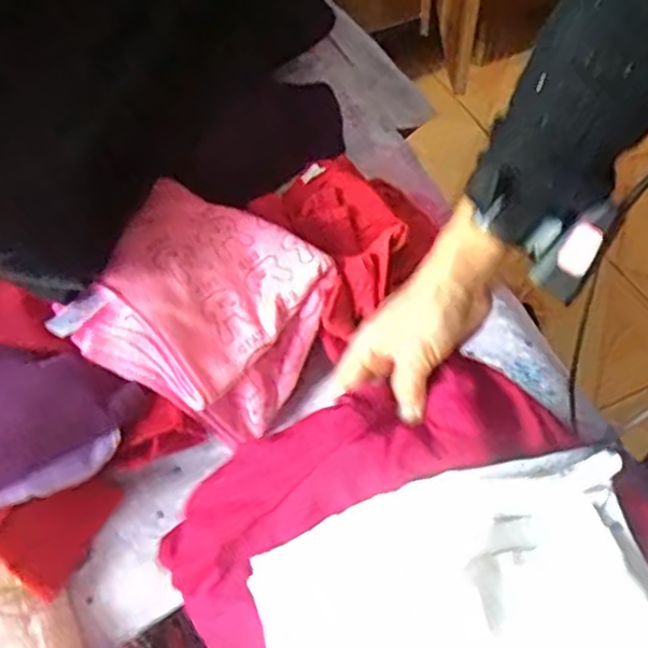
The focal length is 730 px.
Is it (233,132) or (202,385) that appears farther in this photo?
(233,132)

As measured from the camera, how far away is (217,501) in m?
0.495

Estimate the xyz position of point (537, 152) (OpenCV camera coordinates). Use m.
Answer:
(0.128, -0.103, 0.435)

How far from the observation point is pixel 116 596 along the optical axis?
0.539 metres

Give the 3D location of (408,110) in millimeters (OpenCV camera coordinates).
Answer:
(128, -323, 1102)

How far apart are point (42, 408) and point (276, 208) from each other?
0.875 feet

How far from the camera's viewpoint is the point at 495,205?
1.494ft

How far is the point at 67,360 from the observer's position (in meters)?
0.553

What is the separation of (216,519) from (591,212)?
0.315 metres

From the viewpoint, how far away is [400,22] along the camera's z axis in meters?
1.703

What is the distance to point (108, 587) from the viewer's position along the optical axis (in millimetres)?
544

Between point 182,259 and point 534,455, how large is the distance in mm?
312

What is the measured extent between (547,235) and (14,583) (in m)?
0.434

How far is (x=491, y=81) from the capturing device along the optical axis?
1.870 metres

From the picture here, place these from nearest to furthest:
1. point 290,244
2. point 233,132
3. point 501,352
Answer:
point 290,244
point 501,352
point 233,132

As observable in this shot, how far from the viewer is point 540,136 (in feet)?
1.410

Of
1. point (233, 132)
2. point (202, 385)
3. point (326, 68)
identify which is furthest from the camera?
point (326, 68)

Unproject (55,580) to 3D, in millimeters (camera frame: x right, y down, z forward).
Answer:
(-191, 182, 522)

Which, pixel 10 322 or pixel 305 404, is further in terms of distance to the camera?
pixel 305 404

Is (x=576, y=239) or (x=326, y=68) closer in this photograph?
(x=576, y=239)

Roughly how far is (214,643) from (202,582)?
38mm

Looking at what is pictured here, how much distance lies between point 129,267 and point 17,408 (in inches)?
5.29

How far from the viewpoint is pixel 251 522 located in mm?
488
